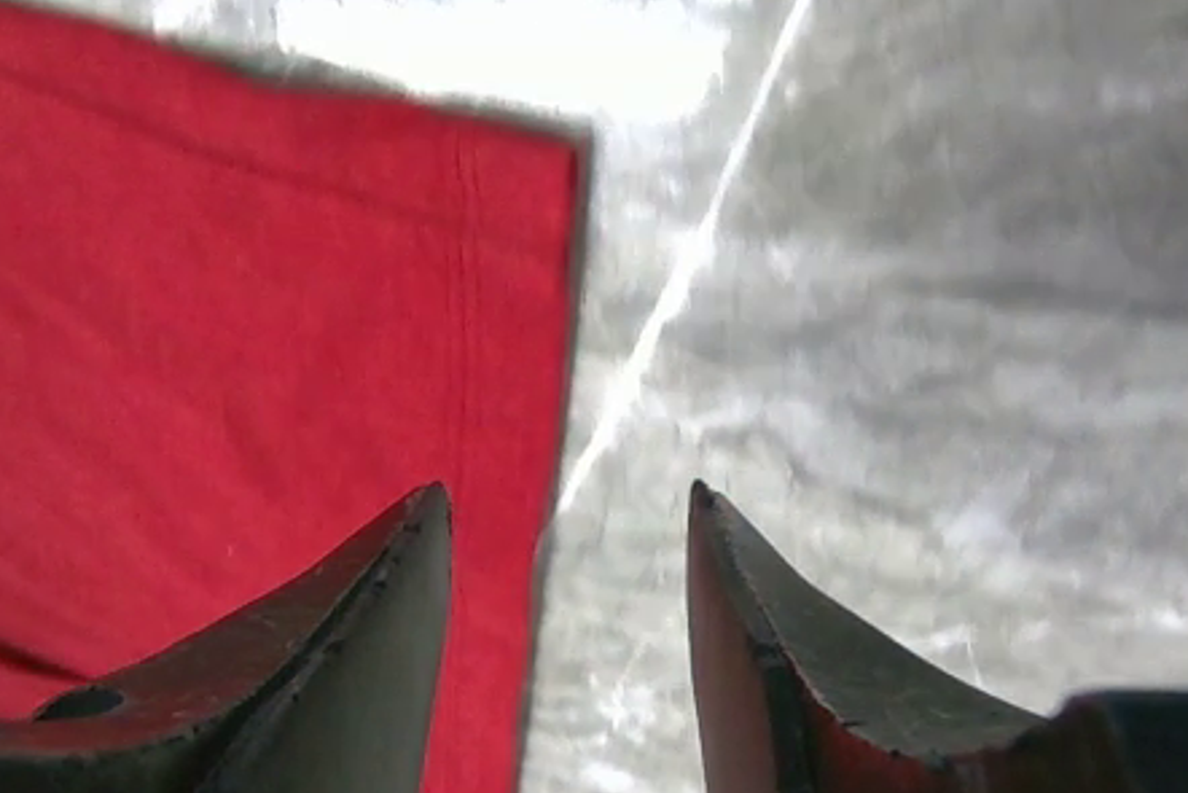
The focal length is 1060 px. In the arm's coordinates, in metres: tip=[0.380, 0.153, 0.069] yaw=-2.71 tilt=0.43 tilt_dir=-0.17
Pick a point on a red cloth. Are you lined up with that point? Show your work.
Red cloth: at (100, 318)
Where the gripper would land: (684, 311)
Error right in the image ≈ -0.140 m
Error up in the image ≈ -0.032 m
Image right, in the arm's axes = (cos(yaw), sin(yaw)) = (cos(-2.71), sin(-2.71)) = (-0.908, -0.418)
Image up, in the arm's axes = (-sin(yaw), cos(yaw)) = (0.418, -0.908)
Move = error right × image right + error up × image up = -0.140 × (-0.908, -0.418) + (-0.032) × (0.418, -0.908) = (0.114, 0.088) m
Goal = tip + move = (0.380, 0.153) + (0.114, 0.088) = (0.494, 0.241) m
Distance to move = √(0.114² + 0.088²) = 0.144 m
Lined up (within 0.02 m)? 0.144 ≥ 0.02, so no
